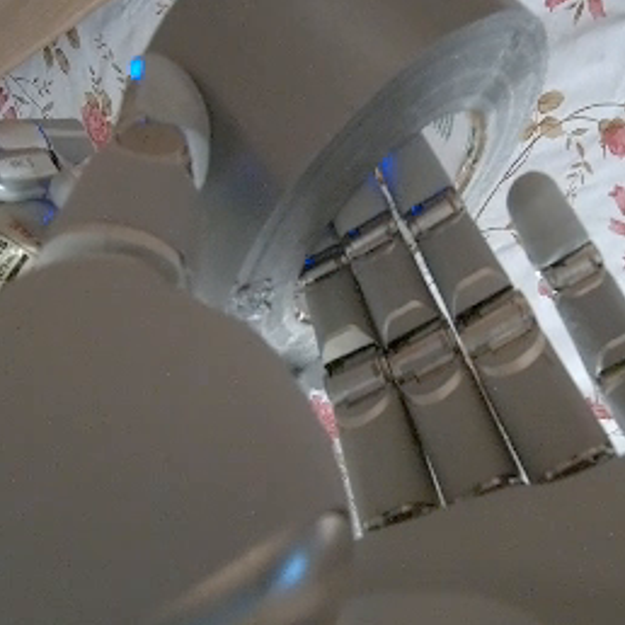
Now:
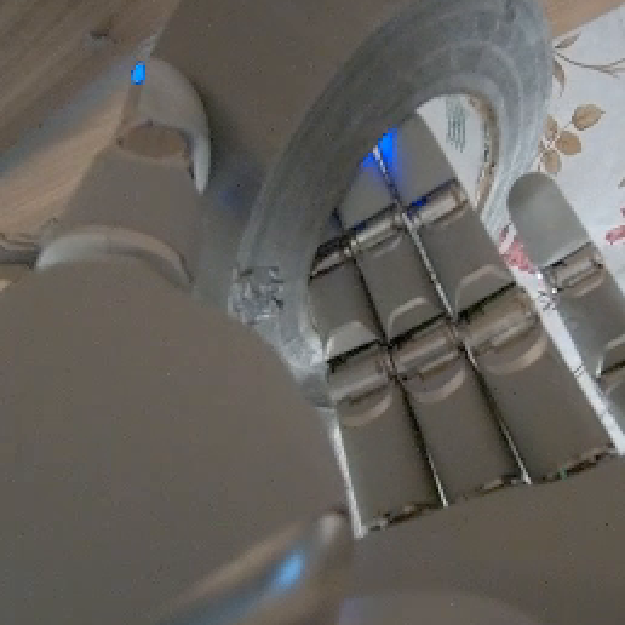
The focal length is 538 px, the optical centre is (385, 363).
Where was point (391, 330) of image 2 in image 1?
moved
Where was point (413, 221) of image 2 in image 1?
moved
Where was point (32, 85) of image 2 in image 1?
out of view
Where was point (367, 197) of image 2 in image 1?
moved
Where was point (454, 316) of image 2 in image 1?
moved
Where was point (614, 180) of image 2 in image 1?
out of view
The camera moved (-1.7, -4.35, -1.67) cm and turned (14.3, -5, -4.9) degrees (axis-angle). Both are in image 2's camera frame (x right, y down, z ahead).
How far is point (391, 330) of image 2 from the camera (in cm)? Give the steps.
In image 1: it moved, so can't triangulate
Depth by eye ~ 11.2 cm
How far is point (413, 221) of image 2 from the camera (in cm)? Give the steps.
In image 1: it moved, so can't triangulate
Depth by eye ~ 11.8 cm
